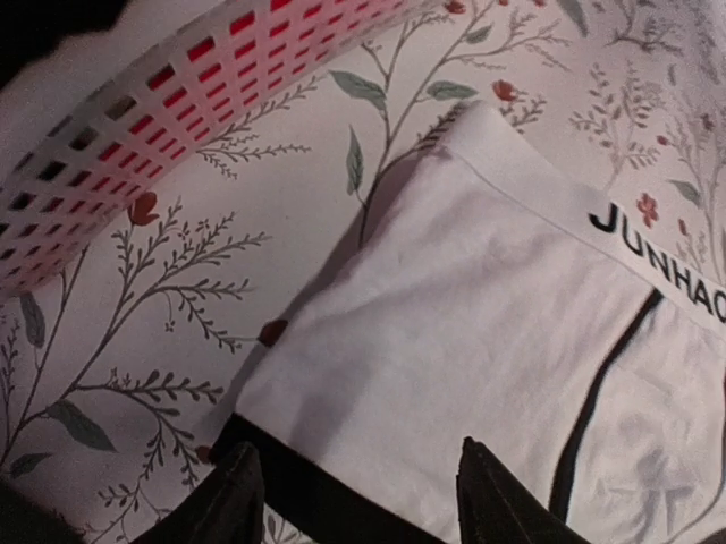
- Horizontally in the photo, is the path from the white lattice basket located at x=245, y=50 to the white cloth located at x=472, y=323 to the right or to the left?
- Right.
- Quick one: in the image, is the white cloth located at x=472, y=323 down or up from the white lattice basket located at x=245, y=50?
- Down.
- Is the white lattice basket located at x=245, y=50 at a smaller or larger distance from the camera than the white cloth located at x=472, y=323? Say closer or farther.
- Closer.
